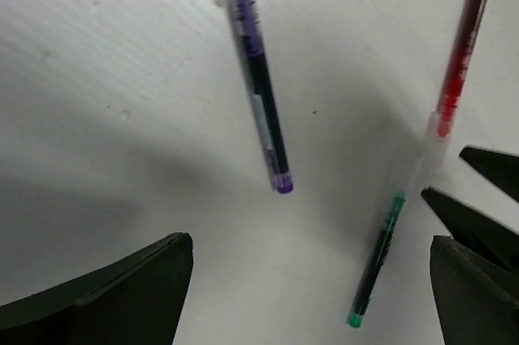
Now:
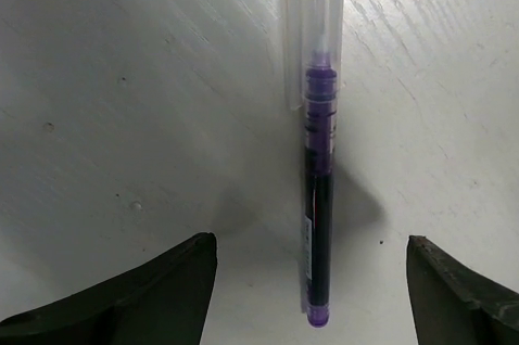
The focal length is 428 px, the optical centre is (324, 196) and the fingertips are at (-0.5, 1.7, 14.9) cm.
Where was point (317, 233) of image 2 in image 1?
[267, 105]
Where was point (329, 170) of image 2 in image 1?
[262, 50]
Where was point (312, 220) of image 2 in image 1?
[260, 95]
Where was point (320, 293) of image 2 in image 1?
[282, 160]
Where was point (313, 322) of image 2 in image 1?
[281, 190]
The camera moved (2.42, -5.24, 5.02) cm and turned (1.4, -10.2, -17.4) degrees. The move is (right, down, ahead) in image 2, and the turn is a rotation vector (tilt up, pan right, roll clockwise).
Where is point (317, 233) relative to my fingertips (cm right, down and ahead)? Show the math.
In image 1: (267, 105)
Lens distortion: small
Without the rotation = (267, 105) rotated by (-1.4, 10.2, 17.4) degrees = (370, 115)
Shift in y = 115 − 233 = -118 px
Pixels from centre = 115 − 196 = -81 px
Depth = (focal length × move down − pixels from centre × move ahead) ÷ shift = (428 × (-5.24) − (-81) × 5.02) ÷ (-118) = (-2242.72 − (-406.62)) ÷ (-118) = -1836.1 ÷ (-118) = 15.6 cm
Right of the camera = (x − centre x) × depth ÷ focal length = (317 − 324) × 15.6 ÷ 428 = -0.3 cm
Down from the camera = (y − centre y) × depth ÷ focal length = (233 − 196) × 15.6 ÷ 428 = 1.3 cm
Offset = (right, down, depth) − fingertips = (-0.3, 1.3, 15.6) − (-0.5, 1.7, 14.9) = (0.2, -0.4, 0.7) cm
Between the fingers? maybe
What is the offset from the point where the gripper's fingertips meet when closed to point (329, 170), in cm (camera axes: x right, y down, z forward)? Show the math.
In image 1: (262, 50)
Lens distortion: small
Without the rotation = (262, 50) rotated by (-1.4, 10.2, 17.4) degrees = (382, 61)
Shift in y = 61 − 170 = -109 px
Pixels from centre = 61 − 196 = -135 px
Depth = (focal length × move down − pixels from centre × move ahead) ÷ shift = (428 × (-5.24) − (-135) × 5.02) ÷ (-109) = (-2242.72 − (-677.7)) ÷ (-109) = -1565.02 ÷ (-109) = 14.4 cm
Right of the camera = (x − centre x) × depth ÷ focal length = (329 − 324) × 14.4 ÷ 428 = 0.2 cm
Down from the camera = (y − centre y) × depth ÷ focal length = (170 − 196) × 14.4 ÷ 428 = -0.9 cm
Offset = (right, down, depth) − fingertips = (0.2, -0.9, 14.4) − (-0.5, 1.7, 14.9) = (0.7, -2.6, -0.5) cm
Between the fingers? no
